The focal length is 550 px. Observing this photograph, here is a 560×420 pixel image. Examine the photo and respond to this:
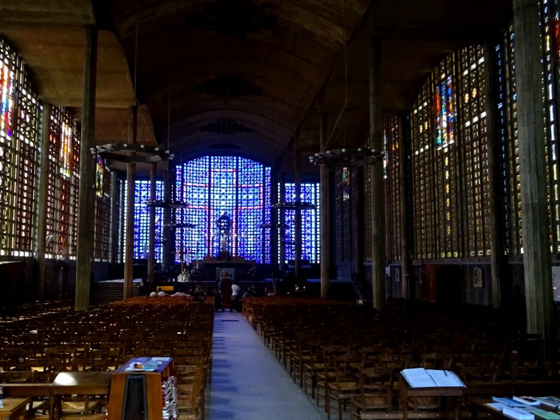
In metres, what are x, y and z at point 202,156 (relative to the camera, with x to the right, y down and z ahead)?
(-7.30, -5.07, 51.29)

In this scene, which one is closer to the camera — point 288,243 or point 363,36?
point 363,36

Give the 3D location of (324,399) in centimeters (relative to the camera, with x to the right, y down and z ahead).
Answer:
(69, 297, 860)

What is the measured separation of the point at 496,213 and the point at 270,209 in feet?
102

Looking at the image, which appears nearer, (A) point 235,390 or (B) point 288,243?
(A) point 235,390

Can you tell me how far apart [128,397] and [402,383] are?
251 cm

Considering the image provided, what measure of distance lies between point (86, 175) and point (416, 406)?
16.4 metres

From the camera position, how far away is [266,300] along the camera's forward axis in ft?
80.7

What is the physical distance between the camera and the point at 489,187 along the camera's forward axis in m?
19.8

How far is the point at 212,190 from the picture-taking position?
51269 mm

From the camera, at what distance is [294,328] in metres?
11.2

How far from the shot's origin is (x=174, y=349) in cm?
756

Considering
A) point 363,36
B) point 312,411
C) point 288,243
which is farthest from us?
point 288,243

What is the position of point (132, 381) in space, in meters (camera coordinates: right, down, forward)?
(-1.27, 1.47, 4.65)

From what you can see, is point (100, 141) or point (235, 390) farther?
point (100, 141)

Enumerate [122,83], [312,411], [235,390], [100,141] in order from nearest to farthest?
[312,411] → [235,390] → [122,83] → [100,141]

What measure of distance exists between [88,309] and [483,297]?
14.6 meters

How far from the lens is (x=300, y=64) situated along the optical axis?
27692mm

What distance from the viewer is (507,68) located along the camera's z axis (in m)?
19.2

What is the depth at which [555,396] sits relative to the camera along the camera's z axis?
513 cm

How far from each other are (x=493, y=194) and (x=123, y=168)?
31.2m

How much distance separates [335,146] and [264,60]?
352 inches

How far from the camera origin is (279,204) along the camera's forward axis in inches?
1168
